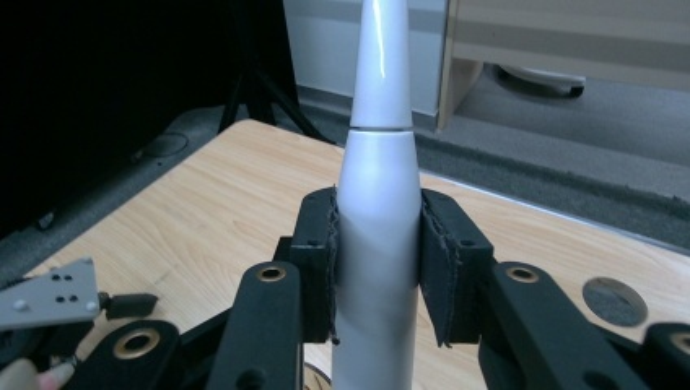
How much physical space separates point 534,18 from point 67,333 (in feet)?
4.250

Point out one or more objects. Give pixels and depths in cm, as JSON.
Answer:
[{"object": "toothbrush", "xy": [378, 236], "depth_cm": 8.8}]

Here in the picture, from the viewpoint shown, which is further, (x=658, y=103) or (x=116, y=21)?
(x=658, y=103)

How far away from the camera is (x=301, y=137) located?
0.541 metres

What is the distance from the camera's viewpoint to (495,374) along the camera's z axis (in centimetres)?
6.7

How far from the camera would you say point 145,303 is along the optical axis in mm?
336

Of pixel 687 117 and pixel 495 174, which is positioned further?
pixel 687 117

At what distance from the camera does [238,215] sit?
437 millimetres

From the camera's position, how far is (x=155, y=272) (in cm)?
38.8

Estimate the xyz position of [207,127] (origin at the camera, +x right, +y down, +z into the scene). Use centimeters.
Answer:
(-63.1, -30.9, 162.7)

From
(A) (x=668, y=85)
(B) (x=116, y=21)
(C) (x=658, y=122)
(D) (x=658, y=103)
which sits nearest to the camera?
(A) (x=668, y=85)

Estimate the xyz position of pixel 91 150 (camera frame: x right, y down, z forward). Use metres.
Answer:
(-0.900, -0.158, 1.252)

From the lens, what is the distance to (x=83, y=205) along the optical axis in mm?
1324

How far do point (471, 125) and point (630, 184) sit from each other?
0.588m

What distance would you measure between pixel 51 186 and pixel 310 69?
3.573ft

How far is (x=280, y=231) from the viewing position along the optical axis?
413 millimetres

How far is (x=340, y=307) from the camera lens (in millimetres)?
96

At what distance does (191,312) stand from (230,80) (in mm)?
1508
